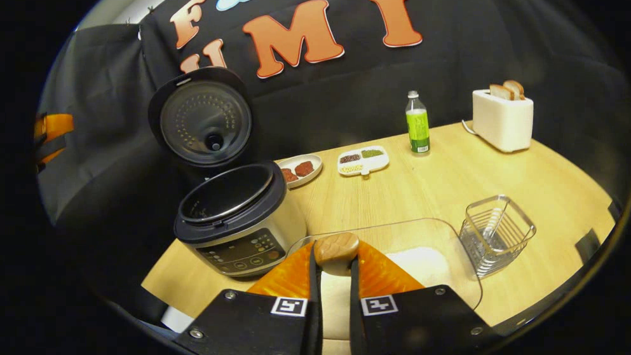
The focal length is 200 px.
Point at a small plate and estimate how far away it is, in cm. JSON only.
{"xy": [300, 167], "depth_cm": 69.1}
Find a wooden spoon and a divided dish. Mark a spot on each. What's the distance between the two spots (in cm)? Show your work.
Wooden spoon: pixel (337, 247), depth ≈ 11.4 cm
Divided dish: pixel (362, 160), depth ≈ 63.2 cm
Gap across the image ≈ 10.2 cm
Depth gap = 63.2 − 11.4 = 51.8 cm
Total distance = √(gap across the image² + depth gap²) = √(10.2² + 51.8²) = 52.8 cm
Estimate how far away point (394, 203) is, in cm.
40.2
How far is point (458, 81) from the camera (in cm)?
68.2
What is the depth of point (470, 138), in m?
0.582
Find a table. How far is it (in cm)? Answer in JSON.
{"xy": [470, 174], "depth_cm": 40.5}
